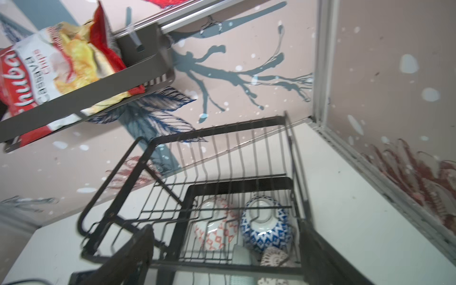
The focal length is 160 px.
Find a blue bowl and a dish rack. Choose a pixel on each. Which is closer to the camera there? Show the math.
Blue bowl: at (265, 228), depth ≈ 31.7 cm
Dish rack: at (250, 168), depth ≈ 52.5 cm
Depths: 31.7 < 52.5
Closer to the camera: blue bowl
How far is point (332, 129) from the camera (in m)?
0.587
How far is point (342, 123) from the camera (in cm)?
52.4
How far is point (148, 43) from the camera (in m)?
0.362
